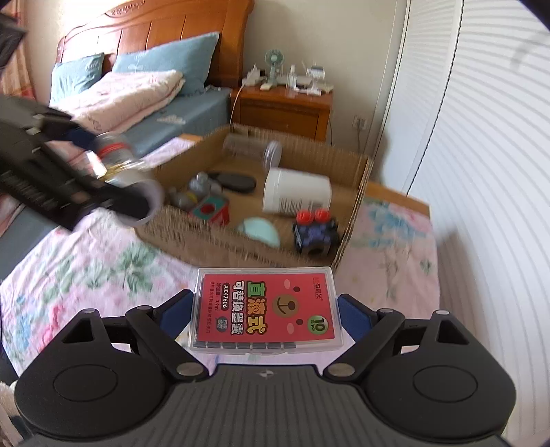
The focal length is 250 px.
From the camera, how far is the point at column 232, row 117 (centimetres)?
115.5 centimetres

How far away does the point at column 194, row 174 sit from the point where this was shot (centimetres)?
38.2 centimetres

Tell me whether the point at column 86, row 295 is closer to the camera than the point at column 338, row 308. Yes or no?
no

distance camera the point at column 357, row 248
(in centimetres)
32.3 centimetres

Work out how far the point at column 175, row 270 is from the camera's viewpoint. (in centimetres)
28.5 centimetres

